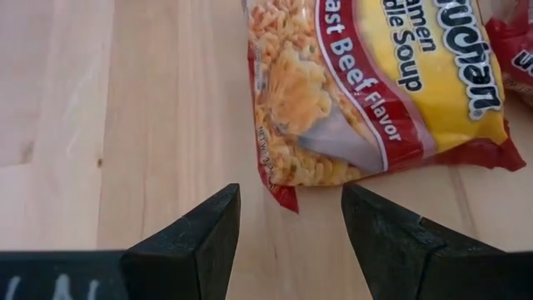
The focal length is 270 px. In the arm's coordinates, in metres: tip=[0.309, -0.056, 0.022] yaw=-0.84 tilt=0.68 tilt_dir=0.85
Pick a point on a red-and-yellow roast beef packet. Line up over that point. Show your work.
Red-and-yellow roast beef packet: pixel (375, 92)
Spot straight below the gripper: (293, 203)
Offset right in the picture ≈ 0.035 m
Offset up in the picture ≈ 0.044 m
Picture right, in the arm's axes = (cos(yaw), sin(yaw)) = (cos(-0.84), sin(-0.84)) = (0.667, -0.745)
Picture up, in the arm's axes = (-sin(yaw), cos(yaw)) = (0.745, 0.667)
Move = offset right * picture right + offset up * picture up = 0.035 * (0.667, -0.745) + 0.044 * (0.745, 0.667) = (0.056, 0.003) m
Target = tip + move = (0.309, -0.056) + (0.056, 0.003) = (0.365, -0.053) m
Distance to move = sqrt(0.056^2 + 0.003^2) = 0.056 m
Lined up to begin with (within 0.02 m)? 0.056 >= 0.02, so no
